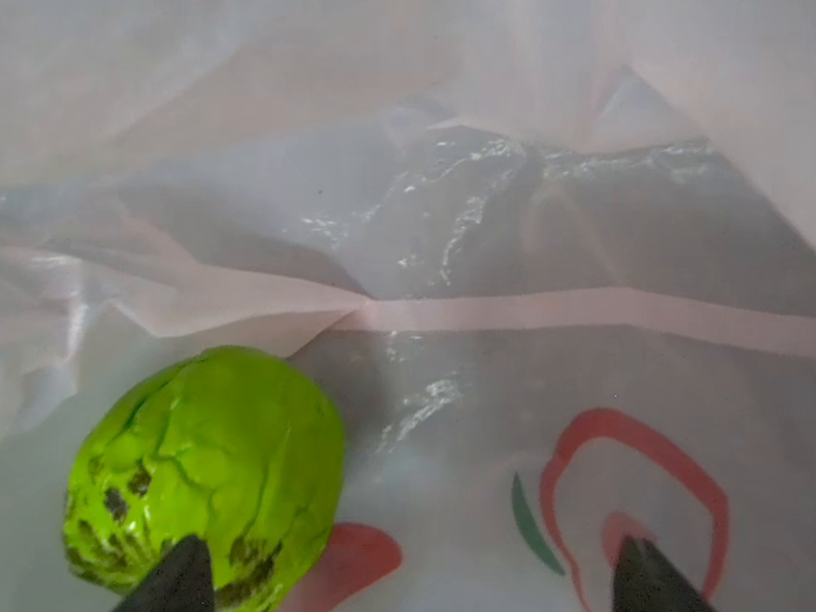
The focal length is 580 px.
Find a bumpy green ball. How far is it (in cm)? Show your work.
Position in the image: (205, 477)
Opposite edges: (92, 432), (331, 531)
Span in pixels = sqrt((331 - 92)**2 + (531 - 432)**2) = 259 px
Real span ~ 6.9 cm
Distance = focal length * real span / span in pixels = 580 * 6.9 / 259 = 15.5 cm
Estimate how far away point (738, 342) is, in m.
0.16
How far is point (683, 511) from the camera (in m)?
0.15
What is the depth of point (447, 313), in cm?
19.3
